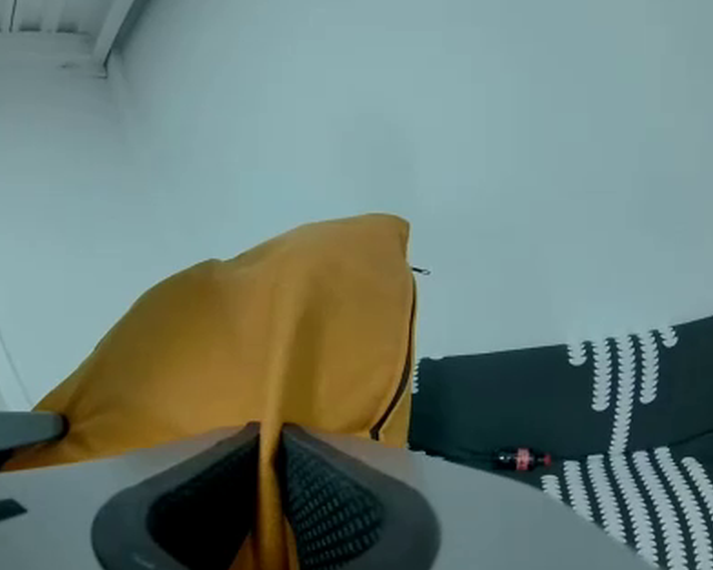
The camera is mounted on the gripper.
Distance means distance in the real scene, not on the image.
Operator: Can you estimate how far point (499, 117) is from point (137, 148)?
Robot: 169.4 cm
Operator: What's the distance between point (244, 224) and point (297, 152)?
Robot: 36.1 cm
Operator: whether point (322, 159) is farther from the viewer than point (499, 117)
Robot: Yep
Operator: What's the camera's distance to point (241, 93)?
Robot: 83.9 cm
